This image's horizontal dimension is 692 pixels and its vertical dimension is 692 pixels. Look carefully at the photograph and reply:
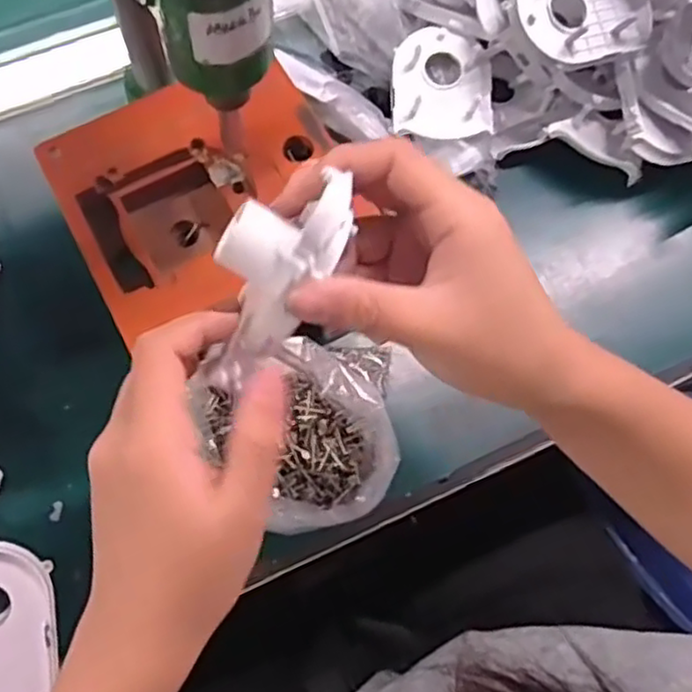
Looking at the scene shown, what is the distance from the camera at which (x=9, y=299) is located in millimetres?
421

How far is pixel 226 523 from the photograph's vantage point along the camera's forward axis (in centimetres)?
23.9

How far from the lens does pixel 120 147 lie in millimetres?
378

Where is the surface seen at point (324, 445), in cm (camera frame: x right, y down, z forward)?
(-1.3, 5.3, 37.8)

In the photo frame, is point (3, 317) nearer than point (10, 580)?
No

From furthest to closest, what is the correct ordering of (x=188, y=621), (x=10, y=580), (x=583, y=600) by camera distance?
1. (x=583, y=600)
2. (x=10, y=580)
3. (x=188, y=621)

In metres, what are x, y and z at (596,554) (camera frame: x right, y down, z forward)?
(0.183, 0.153, 0.533)

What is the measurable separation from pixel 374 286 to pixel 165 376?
0.259ft

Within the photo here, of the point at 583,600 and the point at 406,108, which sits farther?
the point at 583,600

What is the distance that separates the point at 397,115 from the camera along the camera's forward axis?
442mm

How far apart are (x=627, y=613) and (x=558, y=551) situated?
0.059m

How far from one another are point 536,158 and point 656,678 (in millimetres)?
310

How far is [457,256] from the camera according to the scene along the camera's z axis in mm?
248

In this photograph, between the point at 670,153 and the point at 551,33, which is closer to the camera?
the point at 551,33

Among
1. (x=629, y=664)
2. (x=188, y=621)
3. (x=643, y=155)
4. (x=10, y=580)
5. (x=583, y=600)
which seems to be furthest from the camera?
(x=583, y=600)

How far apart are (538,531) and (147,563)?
0.388 m

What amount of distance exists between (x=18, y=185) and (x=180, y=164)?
0.132 metres

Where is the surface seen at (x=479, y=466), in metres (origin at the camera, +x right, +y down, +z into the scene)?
(0.074, 0.066, 0.397)

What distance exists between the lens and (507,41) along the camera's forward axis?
0.423 meters

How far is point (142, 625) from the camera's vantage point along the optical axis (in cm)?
23.6

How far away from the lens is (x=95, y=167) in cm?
37.5

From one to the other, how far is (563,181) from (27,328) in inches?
14.19

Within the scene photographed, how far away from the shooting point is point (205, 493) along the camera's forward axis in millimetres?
236
